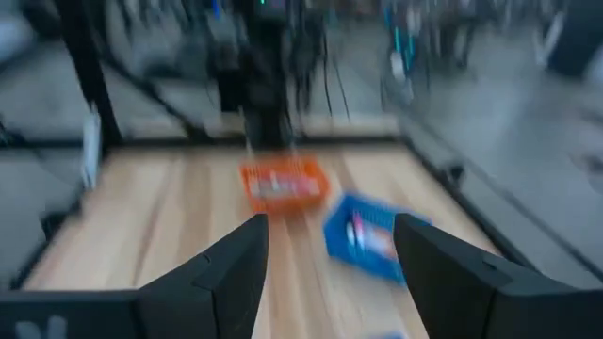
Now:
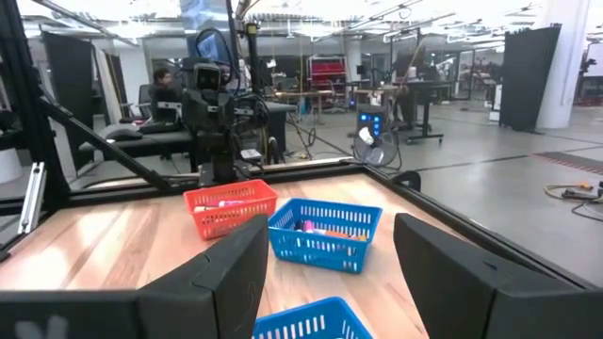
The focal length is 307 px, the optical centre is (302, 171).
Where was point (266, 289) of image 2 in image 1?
[320, 291]
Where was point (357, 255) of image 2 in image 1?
hidden
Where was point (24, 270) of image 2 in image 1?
[101, 229]
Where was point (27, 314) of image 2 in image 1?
on the gripper
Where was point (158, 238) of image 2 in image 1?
[214, 208]
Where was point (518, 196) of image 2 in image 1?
[539, 159]
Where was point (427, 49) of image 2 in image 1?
out of view
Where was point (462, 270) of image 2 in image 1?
on the gripper
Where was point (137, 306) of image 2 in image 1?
on the gripper
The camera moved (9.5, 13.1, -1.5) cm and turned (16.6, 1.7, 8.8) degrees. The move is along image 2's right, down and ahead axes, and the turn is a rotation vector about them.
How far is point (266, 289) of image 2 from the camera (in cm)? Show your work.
Same point in image 1: (320, 291)
Lens distortion: small
Without the rotation = (320, 291) rotated by (-16.6, -1.7, -8.8) degrees = (342, 405)
Disparity in y = 405 − 289 = 116 px
Pixels from centre = 405 − 171 = 234 px
Depth = (focal length × move down − pixels from centre × move ahead) / disparity = (307 × 13.1 − 234 × (-1.5)) / 116 = (4021.7 − (-351)) / 116 = 4372.7 / 116 = 37.7 cm
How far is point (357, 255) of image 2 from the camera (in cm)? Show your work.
Same point in image 1: hidden, so can't triangulate
Depth by eye ≈ 38.8 cm
